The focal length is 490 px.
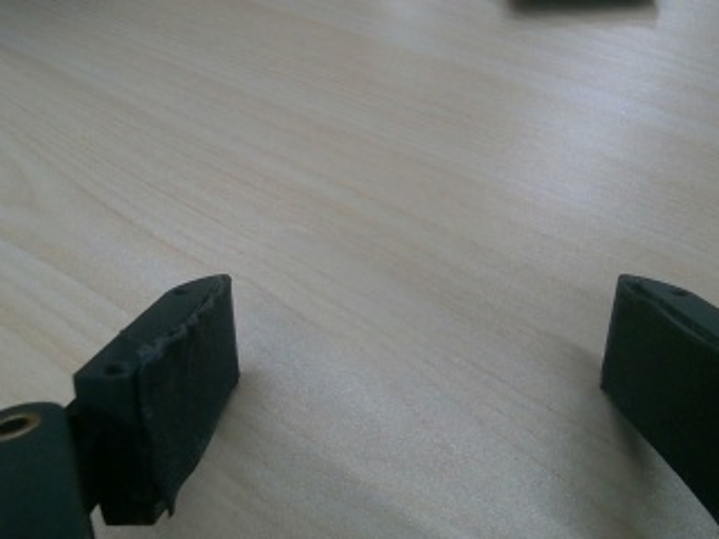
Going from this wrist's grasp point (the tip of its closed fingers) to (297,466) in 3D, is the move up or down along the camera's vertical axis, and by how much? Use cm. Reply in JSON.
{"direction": "down", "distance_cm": 3.2}

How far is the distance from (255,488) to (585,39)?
0.194m

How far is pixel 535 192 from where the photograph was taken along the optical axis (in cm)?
13.7

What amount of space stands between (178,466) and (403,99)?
0.134 meters

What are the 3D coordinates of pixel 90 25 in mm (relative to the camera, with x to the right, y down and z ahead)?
(-109, -99, 201)

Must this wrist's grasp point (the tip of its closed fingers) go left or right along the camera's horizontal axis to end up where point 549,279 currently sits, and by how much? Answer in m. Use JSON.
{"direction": "right", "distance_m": 0.035}

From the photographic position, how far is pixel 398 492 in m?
0.091

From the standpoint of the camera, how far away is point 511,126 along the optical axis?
0.155 meters

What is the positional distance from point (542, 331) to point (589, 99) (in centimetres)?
9.6

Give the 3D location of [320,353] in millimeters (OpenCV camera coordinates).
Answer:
(-9, 19, 109)

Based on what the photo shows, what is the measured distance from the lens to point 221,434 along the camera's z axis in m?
0.099

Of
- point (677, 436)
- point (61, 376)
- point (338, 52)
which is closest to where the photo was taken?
point (677, 436)

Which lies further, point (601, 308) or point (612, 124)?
point (612, 124)

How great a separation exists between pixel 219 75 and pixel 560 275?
0.444ft

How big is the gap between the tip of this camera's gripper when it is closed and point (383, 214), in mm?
31

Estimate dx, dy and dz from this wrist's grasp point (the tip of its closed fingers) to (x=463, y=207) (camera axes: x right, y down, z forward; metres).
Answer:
(0.017, -0.024, 0.022)

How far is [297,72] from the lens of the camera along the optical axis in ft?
0.578

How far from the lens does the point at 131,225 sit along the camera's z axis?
0.133m

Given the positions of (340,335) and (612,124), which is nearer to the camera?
(340,335)

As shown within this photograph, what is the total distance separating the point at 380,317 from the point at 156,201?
7.3cm

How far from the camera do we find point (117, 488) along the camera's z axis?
0.210 feet

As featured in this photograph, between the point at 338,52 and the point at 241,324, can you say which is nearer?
the point at 241,324

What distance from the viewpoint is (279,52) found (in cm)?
18.5

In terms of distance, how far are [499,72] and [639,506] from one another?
0.469 feet

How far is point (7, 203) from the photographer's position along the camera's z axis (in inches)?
5.51

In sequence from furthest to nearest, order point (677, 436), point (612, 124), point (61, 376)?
point (612, 124)
point (61, 376)
point (677, 436)

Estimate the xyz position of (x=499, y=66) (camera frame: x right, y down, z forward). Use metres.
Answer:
(0.051, -0.074, 0.176)
